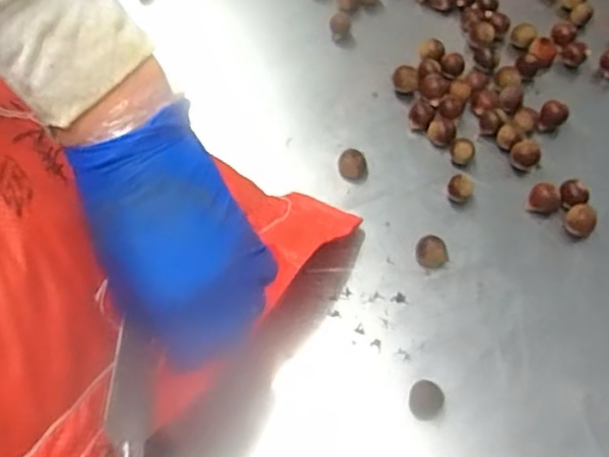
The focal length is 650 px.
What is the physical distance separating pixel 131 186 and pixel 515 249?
1.066ft

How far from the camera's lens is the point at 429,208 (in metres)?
0.52

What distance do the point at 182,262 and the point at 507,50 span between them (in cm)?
44.0

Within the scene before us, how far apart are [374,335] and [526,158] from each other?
0.20 metres

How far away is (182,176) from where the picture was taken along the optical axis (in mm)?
305

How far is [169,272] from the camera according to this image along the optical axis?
30.7cm

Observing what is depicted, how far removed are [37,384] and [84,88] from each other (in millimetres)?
144

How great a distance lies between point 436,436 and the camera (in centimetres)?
43.0

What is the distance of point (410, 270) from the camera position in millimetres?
492

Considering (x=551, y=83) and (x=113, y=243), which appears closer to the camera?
(x=113, y=243)

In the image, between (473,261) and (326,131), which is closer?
(473,261)

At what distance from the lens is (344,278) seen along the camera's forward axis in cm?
48.9

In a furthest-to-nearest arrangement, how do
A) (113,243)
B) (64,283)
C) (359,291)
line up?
(359,291)
(64,283)
(113,243)

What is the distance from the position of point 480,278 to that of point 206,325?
25.1cm

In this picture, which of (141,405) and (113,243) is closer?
(113,243)

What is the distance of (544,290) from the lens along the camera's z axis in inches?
19.22

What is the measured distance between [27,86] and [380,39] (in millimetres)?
410

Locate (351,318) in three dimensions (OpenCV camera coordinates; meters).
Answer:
(0.035, 0.066, 0.475)

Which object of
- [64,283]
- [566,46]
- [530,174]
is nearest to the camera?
[64,283]

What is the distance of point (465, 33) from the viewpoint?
62.0 cm

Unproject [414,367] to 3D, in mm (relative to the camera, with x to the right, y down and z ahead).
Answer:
(77, 97, 454)

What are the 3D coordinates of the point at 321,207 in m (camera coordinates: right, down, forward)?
(0.013, -0.016, 0.507)

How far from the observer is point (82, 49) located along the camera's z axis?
0.28 metres
